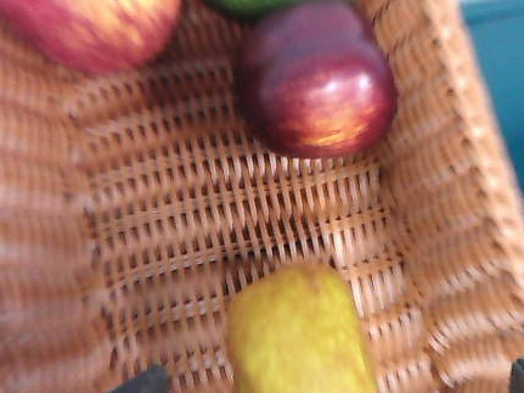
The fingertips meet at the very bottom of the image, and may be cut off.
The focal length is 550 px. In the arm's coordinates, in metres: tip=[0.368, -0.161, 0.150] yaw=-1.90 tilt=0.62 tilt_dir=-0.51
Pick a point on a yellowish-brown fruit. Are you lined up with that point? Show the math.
Yellowish-brown fruit: pixel (302, 365)
Spot straight below the gripper: (319, 382)
Offset right in the picture ≈ -0.006 m
Offset up in the picture ≈ 0.005 m
Picture right, in the arm's axes = (cos(yaw), sin(yaw)) = (cos(-1.90), sin(-1.90)) = (-0.323, -0.946)
Picture up, in the arm's axes = (-sin(yaw), cos(yaw)) = (0.946, -0.323)
Move = offset right × picture right + offset up × picture up = -0.006 × (-0.323, -0.946) + 0.005 × (0.946, -0.323) = (0.007, 0.004) m
Goal = tip + move = (0.368, -0.161) + (0.007, 0.004) = (0.375, -0.157) m
Distance to move = √(0.007² + 0.004²) = 0.008 m
Lined up (within 0.02 m)? 0.008 < 0.02, so yes
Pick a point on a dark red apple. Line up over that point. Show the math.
Dark red apple: pixel (317, 78)
Spot straight below the gripper: (319, 382)
Offset right in the picture ≈ -0.003 m
Offset up in the picture ≈ 0.107 m
Picture right, in the arm's axes = (cos(yaw), sin(yaw)) = (cos(-1.90), sin(-1.90)) = (-0.323, -0.946)
Picture up, in the arm's axes = (-sin(yaw), cos(yaw)) = (0.946, -0.323)
Move = offset right × picture right + offset up × picture up = -0.003 × (-0.323, -0.946) + 0.107 × (0.946, -0.323) = (0.102, -0.032) m
Goal = tip + move = (0.368, -0.161) + (0.102, -0.032) = (0.470, -0.193) m
Distance to move = √(0.102² + (-0.032)²) = 0.107 m
Already lined up (within 0.02 m)? 0.107 ≥ 0.02, so no
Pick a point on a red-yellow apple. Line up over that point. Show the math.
Red-yellow apple: pixel (78, 3)
Spot straight below the gripper: (319, 382)
Offset right in the picture ≈ -0.087 m
Offset up in the picture ≈ 0.129 m
Picture right, in the arm's axes = (cos(yaw), sin(yaw)) = (cos(-1.90), sin(-1.90)) = (-0.323, -0.946)
Picture up, in the arm's axes = (-sin(yaw), cos(yaw)) = (0.946, -0.323)
Move = offset right × picture right + offset up × picture up = -0.087 × (-0.323, -0.946) + 0.129 × (0.946, -0.323) = (0.150, 0.041) m
Goal = tip + move = (0.368, -0.161) + (0.150, 0.041) = (0.518, -0.120) m
Distance to move = √(0.150² + 0.041²) = 0.156 m
Already lined up (within 0.02 m)? 0.156 ≥ 0.02, so no
